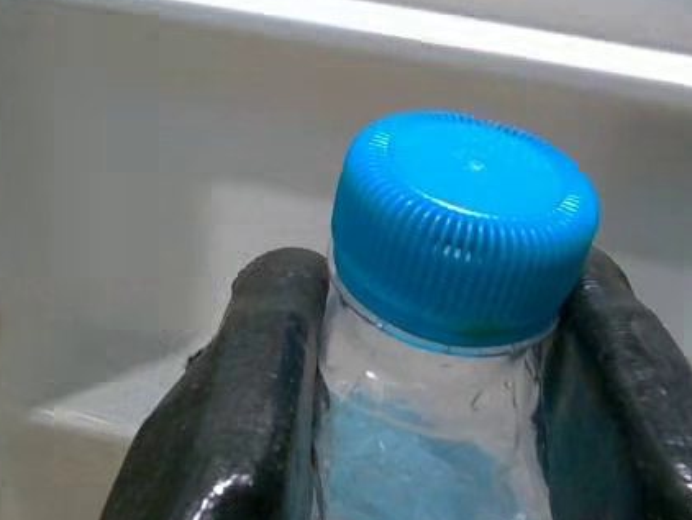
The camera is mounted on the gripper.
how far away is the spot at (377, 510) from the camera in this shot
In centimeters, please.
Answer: 9.7 centimeters
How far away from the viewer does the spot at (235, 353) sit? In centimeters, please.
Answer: 6.8 centimeters
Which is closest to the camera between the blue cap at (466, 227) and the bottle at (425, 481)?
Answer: the blue cap
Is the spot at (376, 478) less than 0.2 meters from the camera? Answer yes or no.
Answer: yes
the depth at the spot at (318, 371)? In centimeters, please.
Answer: 8.4 centimeters
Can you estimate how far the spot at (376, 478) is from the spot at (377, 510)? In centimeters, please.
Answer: 0.7 centimeters
